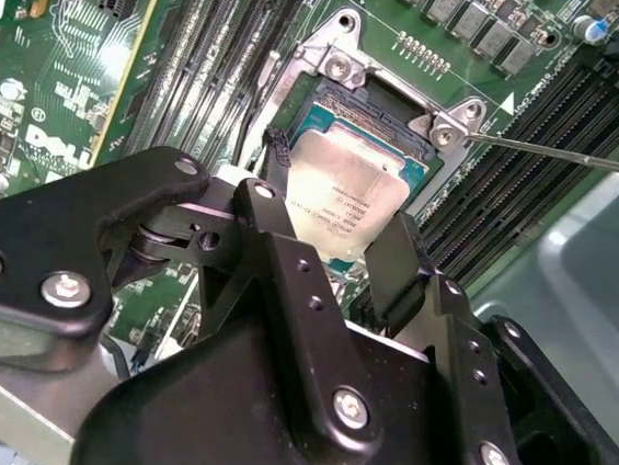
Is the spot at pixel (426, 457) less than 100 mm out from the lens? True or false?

true

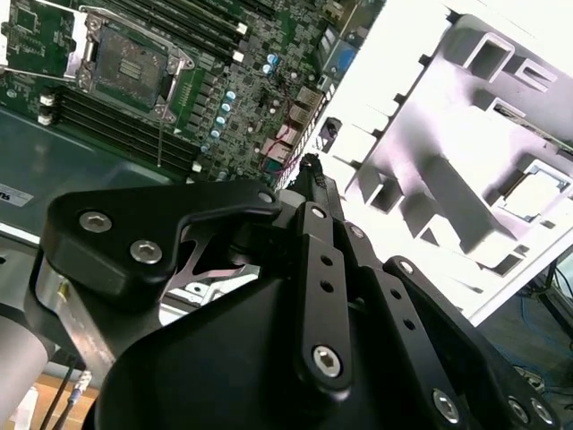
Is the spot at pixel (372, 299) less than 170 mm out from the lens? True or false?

true

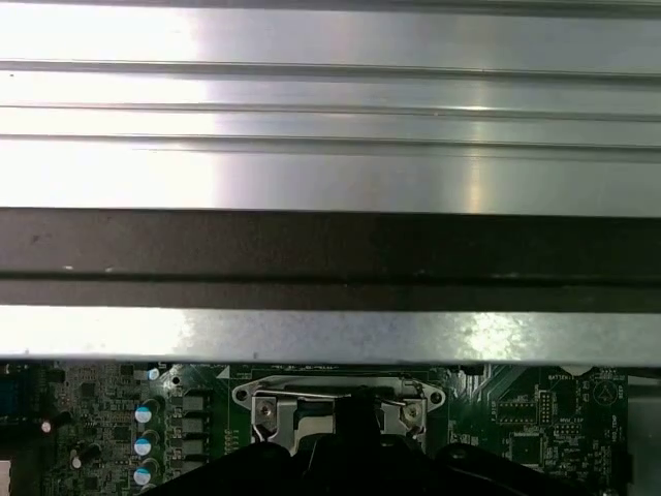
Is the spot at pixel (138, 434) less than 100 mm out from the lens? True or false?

false

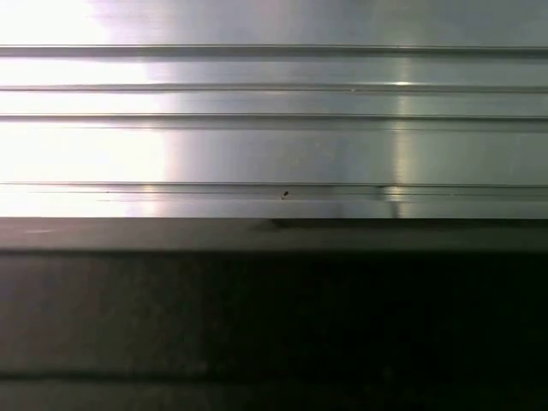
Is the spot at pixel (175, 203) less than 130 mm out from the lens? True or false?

false

